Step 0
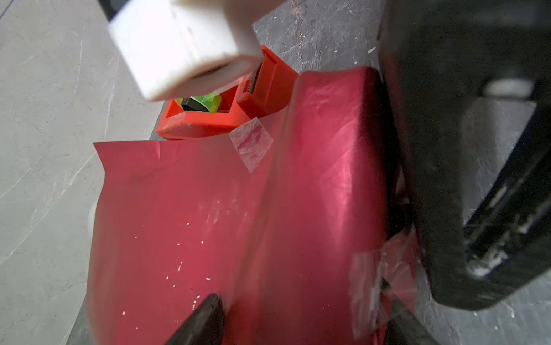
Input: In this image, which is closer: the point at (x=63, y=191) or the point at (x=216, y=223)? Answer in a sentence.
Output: Of the point at (x=216, y=223) and the point at (x=63, y=191), the one nearer the lens is the point at (x=216, y=223).
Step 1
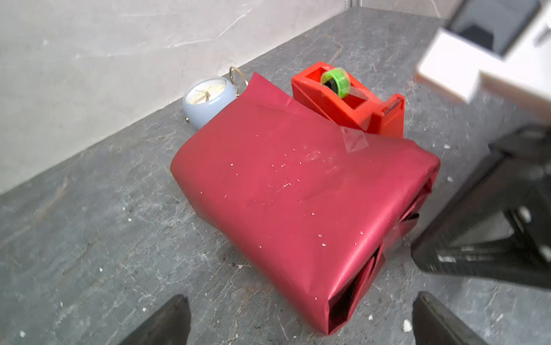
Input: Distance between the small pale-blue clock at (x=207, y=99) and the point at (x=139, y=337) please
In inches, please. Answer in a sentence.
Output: The distance of the small pale-blue clock at (x=207, y=99) from the point at (x=139, y=337) is about 13.8 in.
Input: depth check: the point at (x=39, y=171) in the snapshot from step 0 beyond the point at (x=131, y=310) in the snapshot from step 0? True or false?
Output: true
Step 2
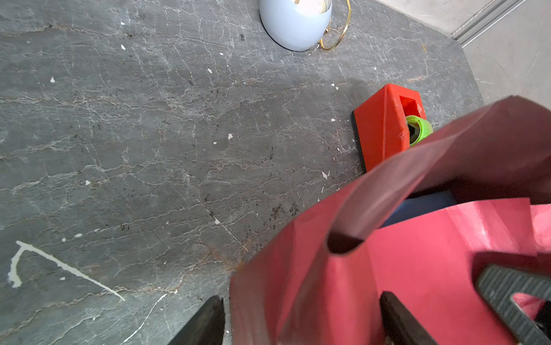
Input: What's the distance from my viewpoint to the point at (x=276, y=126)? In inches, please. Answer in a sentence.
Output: The depth of the point at (x=276, y=126) is 10.5 in.
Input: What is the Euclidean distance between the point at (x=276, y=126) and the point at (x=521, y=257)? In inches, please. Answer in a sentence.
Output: The straight-line distance between the point at (x=276, y=126) and the point at (x=521, y=257) is 8.6 in.
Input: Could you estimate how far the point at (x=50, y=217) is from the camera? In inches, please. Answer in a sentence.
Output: From the viewpoint of this photo, the point at (x=50, y=217) is 6.8 in away.
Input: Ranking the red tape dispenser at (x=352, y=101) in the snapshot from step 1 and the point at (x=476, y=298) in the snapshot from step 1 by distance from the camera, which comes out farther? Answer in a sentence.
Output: As for the red tape dispenser at (x=352, y=101) in the snapshot from step 1 and the point at (x=476, y=298) in the snapshot from step 1, the farther away is the red tape dispenser at (x=352, y=101) in the snapshot from step 1.
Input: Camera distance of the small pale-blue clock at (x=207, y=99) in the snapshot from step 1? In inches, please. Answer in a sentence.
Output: The camera sees the small pale-blue clock at (x=207, y=99) in the snapshot from step 1 at a depth of 15.1 in.
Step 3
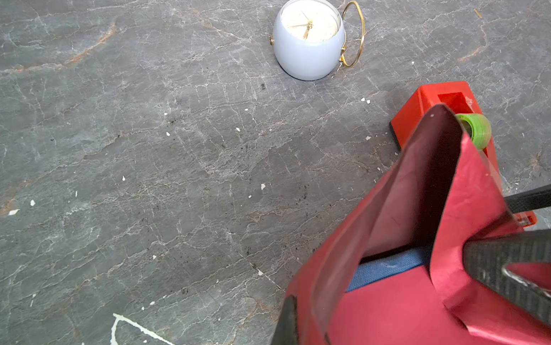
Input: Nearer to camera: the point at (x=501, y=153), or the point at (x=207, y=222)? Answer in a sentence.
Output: Checking the point at (x=501, y=153) against the point at (x=207, y=222), the one with less depth is the point at (x=207, y=222).
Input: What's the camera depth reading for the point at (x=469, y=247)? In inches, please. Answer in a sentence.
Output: In camera coordinates, the point at (x=469, y=247) has a depth of 4.0 in.
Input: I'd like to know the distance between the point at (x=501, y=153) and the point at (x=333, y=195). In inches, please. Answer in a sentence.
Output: Taking depth into account, the point at (x=501, y=153) and the point at (x=333, y=195) are 9.4 in apart.
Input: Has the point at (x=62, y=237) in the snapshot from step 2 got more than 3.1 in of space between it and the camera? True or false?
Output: true
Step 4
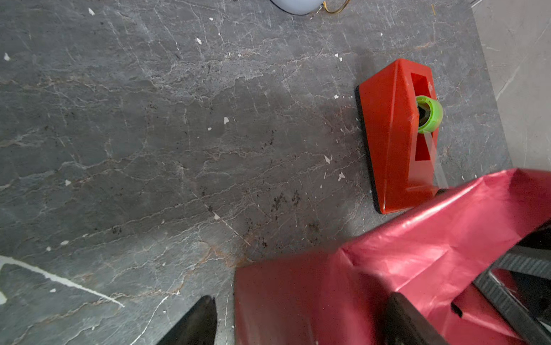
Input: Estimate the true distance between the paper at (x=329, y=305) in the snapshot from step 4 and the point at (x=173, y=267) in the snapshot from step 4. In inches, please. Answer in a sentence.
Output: The vector from the paper at (x=329, y=305) in the snapshot from step 4 to the point at (x=173, y=267) in the snapshot from step 4 has a length of 5.3 in.
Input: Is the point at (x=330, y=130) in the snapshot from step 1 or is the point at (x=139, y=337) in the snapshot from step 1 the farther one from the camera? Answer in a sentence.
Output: Of the point at (x=330, y=130) in the snapshot from step 1 and the point at (x=139, y=337) in the snapshot from step 1, the one with the larger depth is the point at (x=330, y=130) in the snapshot from step 1.
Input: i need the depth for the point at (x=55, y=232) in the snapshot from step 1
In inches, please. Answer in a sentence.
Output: The picture puts the point at (x=55, y=232) in the snapshot from step 1 at a depth of 13.1 in.
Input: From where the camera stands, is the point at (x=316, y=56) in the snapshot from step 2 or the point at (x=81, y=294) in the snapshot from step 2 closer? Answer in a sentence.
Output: Of the point at (x=316, y=56) in the snapshot from step 2 and the point at (x=81, y=294) in the snapshot from step 2, nearest the camera position is the point at (x=81, y=294) in the snapshot from step 2.
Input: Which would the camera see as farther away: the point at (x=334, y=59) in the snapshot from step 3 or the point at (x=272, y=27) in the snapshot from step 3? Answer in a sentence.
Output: Between the point at (x=334, y=59) in the snapshot from step 3 and the point at (x=272, y=27) in the snapshot from step 3, the greater distance from the camera belongs to the point at (x=272, y=27) in the snapshot from step 3.
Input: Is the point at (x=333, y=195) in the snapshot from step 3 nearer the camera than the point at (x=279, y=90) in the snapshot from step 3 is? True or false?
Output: true
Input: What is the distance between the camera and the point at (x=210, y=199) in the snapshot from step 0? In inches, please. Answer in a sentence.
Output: The point at (x=210, y=199) in the snapshot from step 0 is at a depth of 5.2 in.
